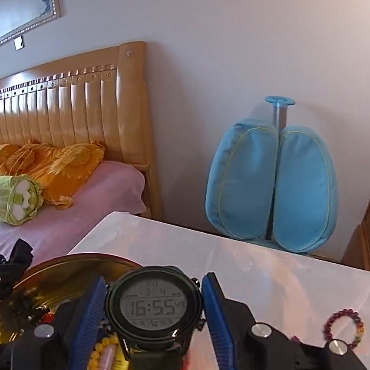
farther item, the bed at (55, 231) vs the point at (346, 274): bed at (55, 231)
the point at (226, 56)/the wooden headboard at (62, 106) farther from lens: wooden headboard at (62, 106)
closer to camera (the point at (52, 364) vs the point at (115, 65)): point at (52, 364)
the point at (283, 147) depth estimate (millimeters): 766
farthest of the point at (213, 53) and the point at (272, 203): point at (213, 53)
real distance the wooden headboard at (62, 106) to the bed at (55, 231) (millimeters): 797
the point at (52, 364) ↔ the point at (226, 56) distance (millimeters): 1126
